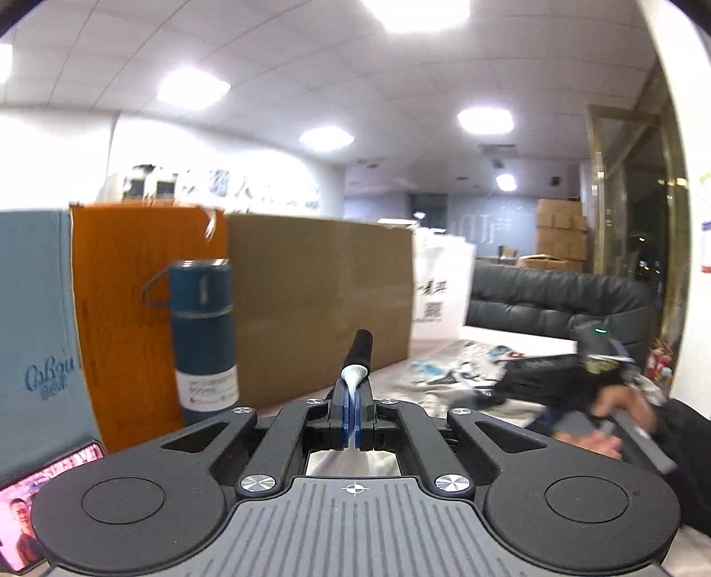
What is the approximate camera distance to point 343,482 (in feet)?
0.20

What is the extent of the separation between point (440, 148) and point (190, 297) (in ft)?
16.07

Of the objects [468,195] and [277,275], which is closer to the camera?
[277,275]

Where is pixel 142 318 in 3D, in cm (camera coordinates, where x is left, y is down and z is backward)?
(23.8, 1.3, -30.9)

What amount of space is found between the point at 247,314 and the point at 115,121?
13.026ft

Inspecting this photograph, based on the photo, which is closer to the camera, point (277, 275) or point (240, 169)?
point (277, 275)

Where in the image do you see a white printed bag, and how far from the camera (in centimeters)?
(440,288), 80.9 centimeters

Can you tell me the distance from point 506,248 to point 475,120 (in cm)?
248.7

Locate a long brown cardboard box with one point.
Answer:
(320, 306)

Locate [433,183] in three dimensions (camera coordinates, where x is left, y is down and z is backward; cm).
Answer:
(-130.6, -214.6, -538.9)

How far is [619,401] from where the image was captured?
22.6 centimetres

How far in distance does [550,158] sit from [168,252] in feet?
17.03

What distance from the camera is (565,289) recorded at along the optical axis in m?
1.46

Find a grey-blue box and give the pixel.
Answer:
(36, 337)

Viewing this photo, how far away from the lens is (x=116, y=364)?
0.29 meters

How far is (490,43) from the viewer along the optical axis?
177.7cm

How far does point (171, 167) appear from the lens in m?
3.33

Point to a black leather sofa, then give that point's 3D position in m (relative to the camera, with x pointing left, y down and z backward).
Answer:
(556, 297), at (-1.012, -0.048, -1.488)

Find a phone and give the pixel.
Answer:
[17, 513]

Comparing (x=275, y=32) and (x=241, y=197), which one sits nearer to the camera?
(x=275, y=32)

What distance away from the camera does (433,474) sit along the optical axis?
0.06 m

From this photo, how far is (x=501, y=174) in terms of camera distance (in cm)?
478.0

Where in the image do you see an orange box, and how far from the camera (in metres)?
(147, 310), 0.313 metres
